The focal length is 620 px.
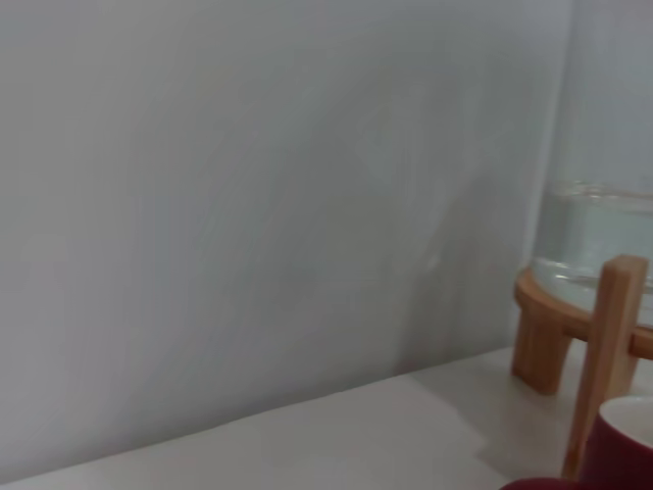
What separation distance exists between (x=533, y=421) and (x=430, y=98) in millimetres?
234

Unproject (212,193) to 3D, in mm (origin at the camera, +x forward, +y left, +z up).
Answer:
(369, 63, 32)

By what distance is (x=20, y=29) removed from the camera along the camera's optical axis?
0.972 feet

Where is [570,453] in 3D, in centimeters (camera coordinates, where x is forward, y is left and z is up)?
(32.8, -13.1, -10.8)

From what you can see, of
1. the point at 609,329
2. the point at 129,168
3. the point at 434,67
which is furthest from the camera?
the point at 434,67

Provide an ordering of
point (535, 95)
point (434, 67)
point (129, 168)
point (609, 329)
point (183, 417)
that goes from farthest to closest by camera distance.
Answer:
point (535, 95)
point (434, 67)
point (183, 417)
point (129, 168)
point (609, 329)

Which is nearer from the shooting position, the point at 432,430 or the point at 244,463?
the point at 244,463

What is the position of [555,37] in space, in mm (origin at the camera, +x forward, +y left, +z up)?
(490, -184, 165)

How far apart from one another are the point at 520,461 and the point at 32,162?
0.33m

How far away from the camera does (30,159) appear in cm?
31.3

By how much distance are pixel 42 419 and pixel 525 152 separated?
397mm

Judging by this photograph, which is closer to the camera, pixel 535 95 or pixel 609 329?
pixel 609 329

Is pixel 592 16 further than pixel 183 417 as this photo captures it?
No

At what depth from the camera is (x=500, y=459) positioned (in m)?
0.38

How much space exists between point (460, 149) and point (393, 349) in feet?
0.53

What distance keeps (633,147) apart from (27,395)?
372 millimetres

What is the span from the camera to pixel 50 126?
31.4cm

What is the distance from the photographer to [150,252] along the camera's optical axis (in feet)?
1.17

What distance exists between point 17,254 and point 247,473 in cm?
17.1

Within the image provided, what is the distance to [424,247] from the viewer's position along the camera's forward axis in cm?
47.2

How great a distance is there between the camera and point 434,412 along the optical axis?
1.413 feet

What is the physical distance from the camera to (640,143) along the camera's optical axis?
14.52 inches

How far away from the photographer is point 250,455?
14.54 inches
